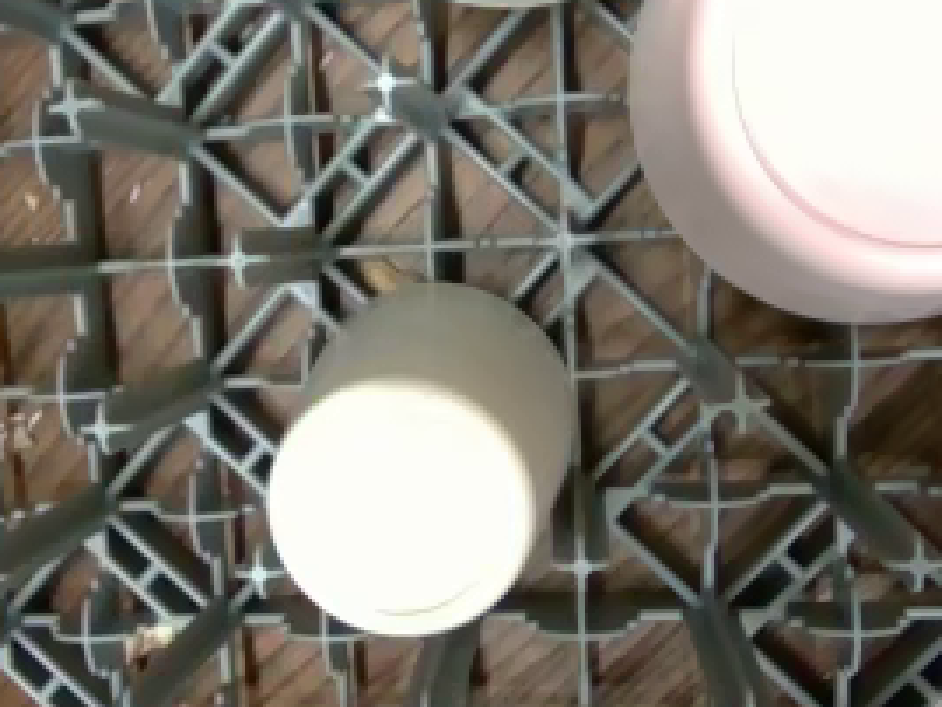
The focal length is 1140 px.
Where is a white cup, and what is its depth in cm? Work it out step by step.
Location: (432, 439)
Endpoints: (307, 410), (544, 514)
Apparent size = √((544 - 307)² + (514 - 410)²) = 259 px
Physical size ≈ 5.4 cm
Distance = focal length · physical size / apparent size = 1140 · 5.4 / 259 = 23.8 cm
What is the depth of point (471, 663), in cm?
32.3
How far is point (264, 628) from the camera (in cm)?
36.7
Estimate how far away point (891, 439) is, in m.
0.33
